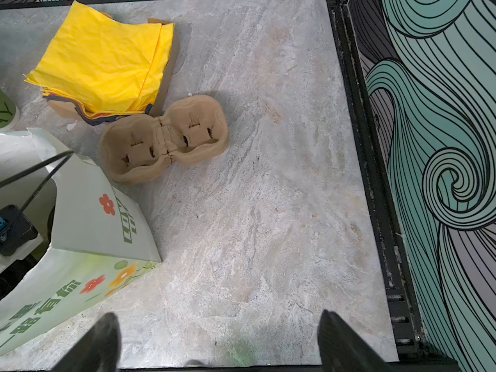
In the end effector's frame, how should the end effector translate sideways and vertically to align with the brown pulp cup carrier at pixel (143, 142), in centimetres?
Left 13.4 cm / down 7.4 cm.

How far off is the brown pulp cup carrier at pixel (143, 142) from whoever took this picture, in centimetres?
48.6 cm.

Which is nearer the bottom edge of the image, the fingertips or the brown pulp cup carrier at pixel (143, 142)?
The fingertips.

